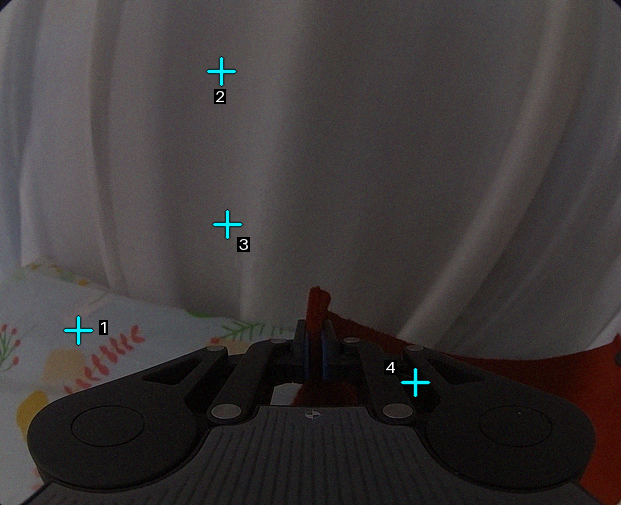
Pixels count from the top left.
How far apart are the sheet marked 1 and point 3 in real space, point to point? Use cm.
21.3
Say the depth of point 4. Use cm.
7.9
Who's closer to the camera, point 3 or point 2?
point 2
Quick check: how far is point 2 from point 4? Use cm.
22.8
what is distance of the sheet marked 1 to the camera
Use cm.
23.7
